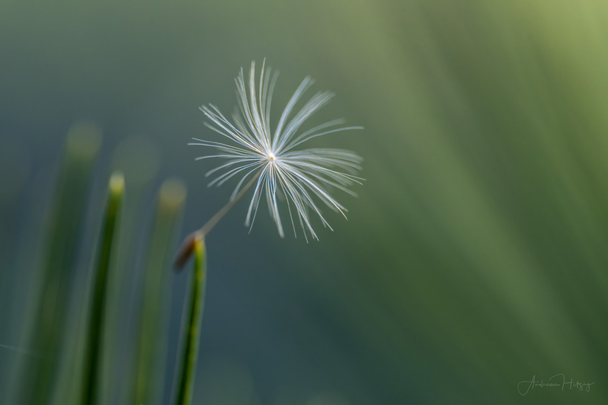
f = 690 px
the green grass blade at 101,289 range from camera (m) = 0.046
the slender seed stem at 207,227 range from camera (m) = 0.045
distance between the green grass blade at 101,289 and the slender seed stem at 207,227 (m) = 0.008
